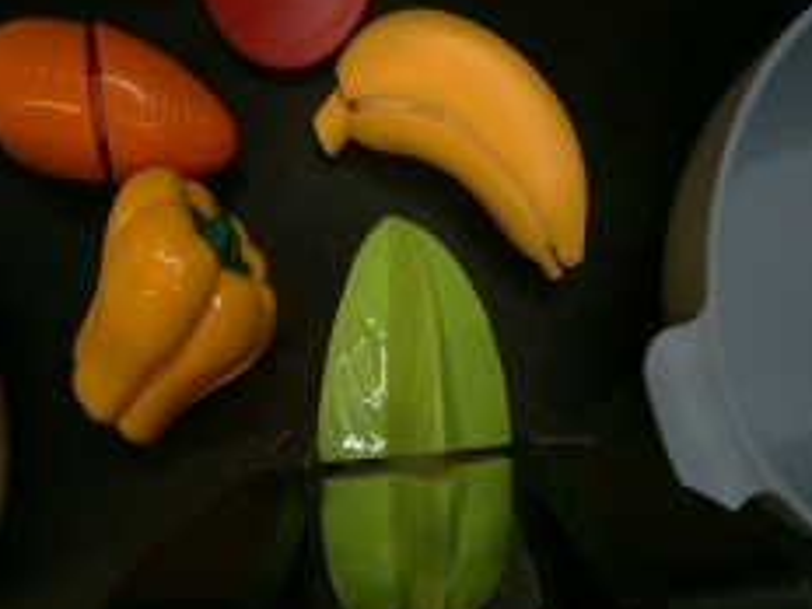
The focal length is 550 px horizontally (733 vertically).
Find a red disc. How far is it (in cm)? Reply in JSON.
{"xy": [292, 15], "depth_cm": 17.5}
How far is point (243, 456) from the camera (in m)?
0.18
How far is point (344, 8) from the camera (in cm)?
17.5
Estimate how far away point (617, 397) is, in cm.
18.8
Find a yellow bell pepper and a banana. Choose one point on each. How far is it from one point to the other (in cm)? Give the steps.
Yellow bell pepper: pixel (183, 306), depth ≈ 13.8 cm
Banana: pixel (442, 89), depth ≈ 16.0 cm
Offset in the image plane ≈ 8.3 cm
Depth offset = 16.0 − 13.8 = 2.2 cm
Distance = √(offset in the image plane² + depth offset²) = √(8.3² + 2.2²) = 8.6 cm
